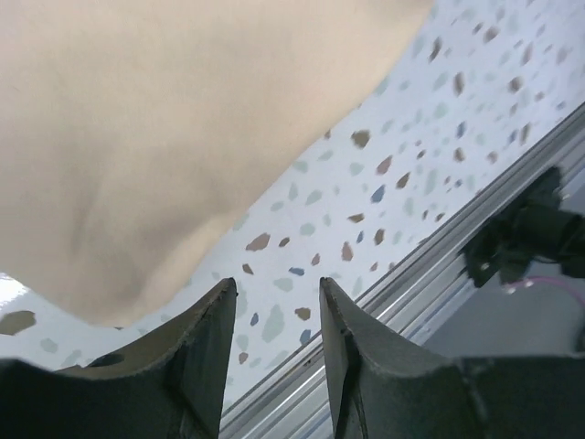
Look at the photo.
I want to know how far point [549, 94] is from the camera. Point [549, 94] sits 43.5cm from the camera.
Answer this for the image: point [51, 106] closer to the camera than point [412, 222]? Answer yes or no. Yes.
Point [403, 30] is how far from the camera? The depth of point [403, 30] is 21.7cm.
